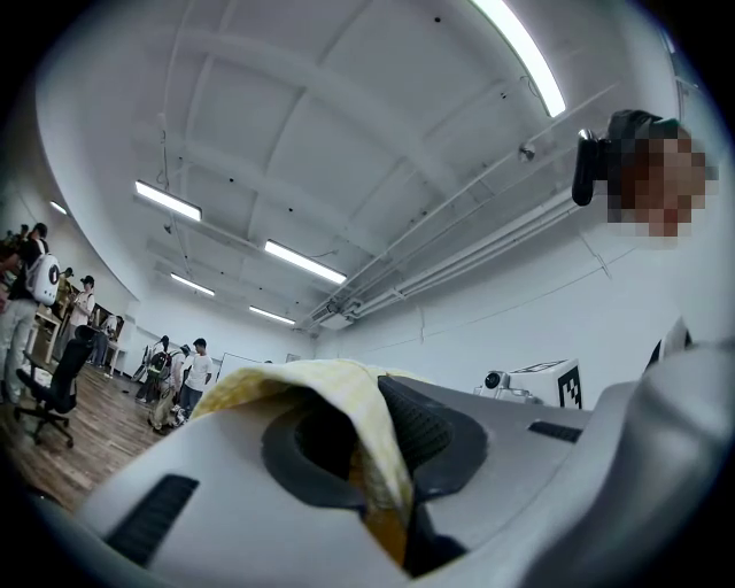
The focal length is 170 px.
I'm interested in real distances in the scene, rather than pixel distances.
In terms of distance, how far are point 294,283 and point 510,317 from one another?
4.073 metres

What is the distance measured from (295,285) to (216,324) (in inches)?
106.41

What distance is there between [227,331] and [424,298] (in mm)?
5129

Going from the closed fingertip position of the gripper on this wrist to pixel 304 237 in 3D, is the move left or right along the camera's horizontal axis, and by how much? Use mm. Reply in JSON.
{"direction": "left", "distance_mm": 1125}

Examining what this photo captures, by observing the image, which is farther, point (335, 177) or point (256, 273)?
point (256, 273)

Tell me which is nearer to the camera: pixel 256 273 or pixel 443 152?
pixel 443 152

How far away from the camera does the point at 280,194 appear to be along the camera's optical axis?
219.3cm

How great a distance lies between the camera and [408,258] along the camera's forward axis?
279.1 centimetres

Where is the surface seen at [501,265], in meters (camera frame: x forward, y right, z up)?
(1.963, 1.782, 0.369)

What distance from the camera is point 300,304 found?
4.714 m

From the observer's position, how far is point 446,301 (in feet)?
8.207

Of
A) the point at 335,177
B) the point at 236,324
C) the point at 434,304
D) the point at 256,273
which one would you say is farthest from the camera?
the point at 236,324

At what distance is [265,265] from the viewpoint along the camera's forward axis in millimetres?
3397

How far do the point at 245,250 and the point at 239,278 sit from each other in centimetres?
132.7

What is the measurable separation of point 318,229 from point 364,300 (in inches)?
67.88

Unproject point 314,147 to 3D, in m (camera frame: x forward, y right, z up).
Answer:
(1.755, -0.675, 1.847)

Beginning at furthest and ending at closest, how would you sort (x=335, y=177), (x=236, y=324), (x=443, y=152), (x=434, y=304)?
(x=236, y=324) > (x=434, y=304) > (x=335, y=177) > (x=443, y=152)

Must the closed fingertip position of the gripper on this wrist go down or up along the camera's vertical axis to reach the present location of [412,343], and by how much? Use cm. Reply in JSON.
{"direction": "down", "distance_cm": 76.7}

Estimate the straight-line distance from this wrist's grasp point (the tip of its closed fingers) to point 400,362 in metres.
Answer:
2.897

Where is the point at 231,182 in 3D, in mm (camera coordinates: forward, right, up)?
(1974, -2087, 1714)

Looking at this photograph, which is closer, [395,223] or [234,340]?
[395,223]

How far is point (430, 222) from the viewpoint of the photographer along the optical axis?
8.280 ft

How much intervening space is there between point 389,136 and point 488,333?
8.719 feet

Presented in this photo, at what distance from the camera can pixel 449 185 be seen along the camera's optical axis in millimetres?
2057

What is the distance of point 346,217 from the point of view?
2.611 metres

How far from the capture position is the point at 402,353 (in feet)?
9.126

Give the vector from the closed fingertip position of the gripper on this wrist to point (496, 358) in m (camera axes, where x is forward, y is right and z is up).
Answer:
(1.526, 1.459, -0.692)
